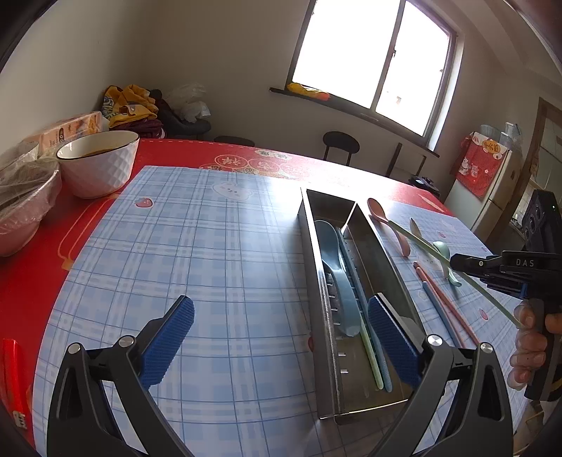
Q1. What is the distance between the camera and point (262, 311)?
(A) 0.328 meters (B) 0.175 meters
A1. (B) 0.175 meters

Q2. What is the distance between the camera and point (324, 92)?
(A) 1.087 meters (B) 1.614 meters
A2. (A) 1.087 meters

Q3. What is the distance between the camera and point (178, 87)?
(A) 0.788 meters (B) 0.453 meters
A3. (A) 0.788 meters

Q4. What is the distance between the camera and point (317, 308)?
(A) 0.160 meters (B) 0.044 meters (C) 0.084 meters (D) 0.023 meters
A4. (A) 0.160 meters

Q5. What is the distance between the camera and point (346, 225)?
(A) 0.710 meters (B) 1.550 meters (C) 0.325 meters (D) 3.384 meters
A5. (C) 0.325 meters

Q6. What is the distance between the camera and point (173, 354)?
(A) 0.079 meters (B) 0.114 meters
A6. (A) 0.079 meters

